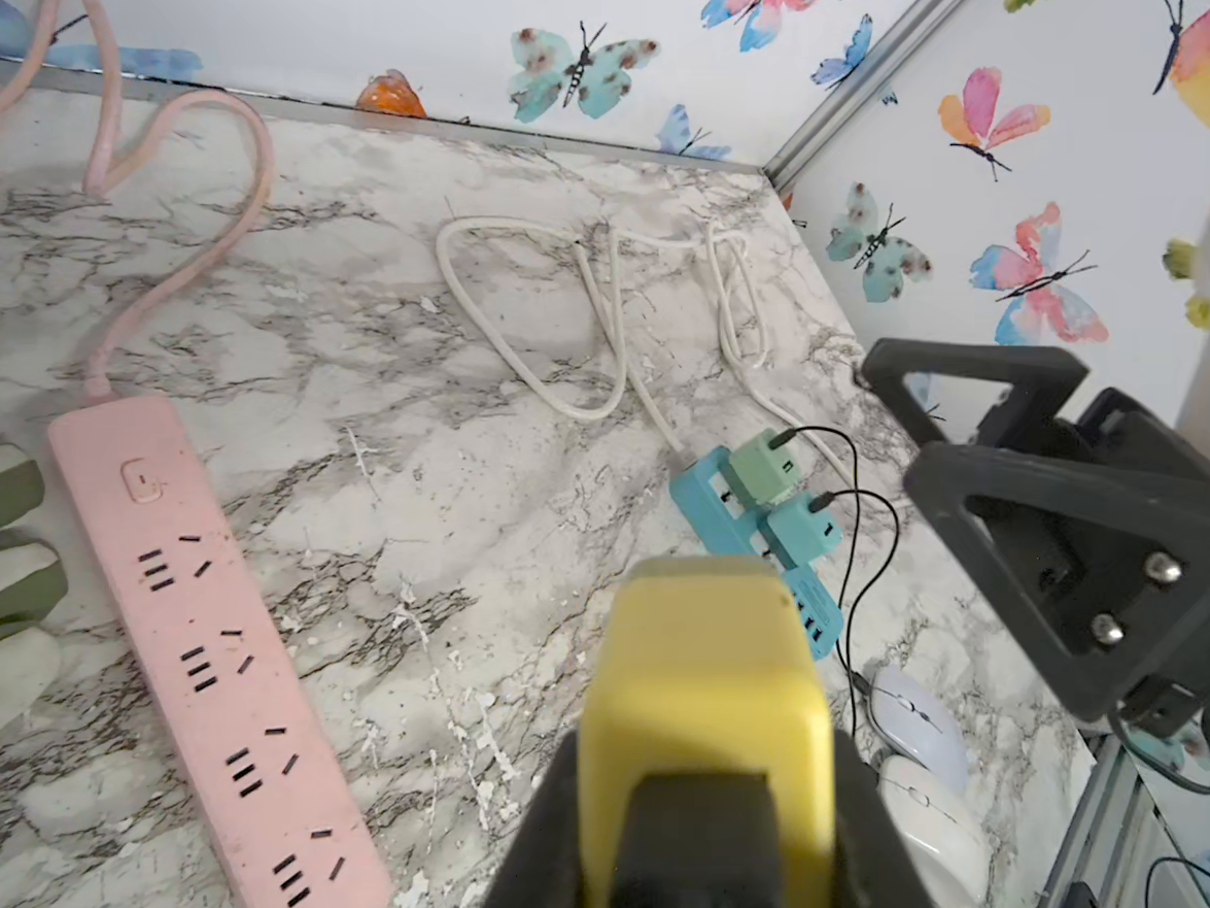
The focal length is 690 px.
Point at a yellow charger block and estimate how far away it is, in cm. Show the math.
Location: (702, 691)
Edges: (578, 766), (833, 764)
Apparent size = sqrt((833 - 578)^2 + (766 - 764)^2) = 255 px
Actual size ≈ 2.6 cm
Depth = focal length * actual size / apparent size = 690 * 2.6 / 255 = 7.0 cm
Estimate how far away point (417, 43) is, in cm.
51.1
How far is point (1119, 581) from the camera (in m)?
0.184
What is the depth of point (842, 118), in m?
0.863
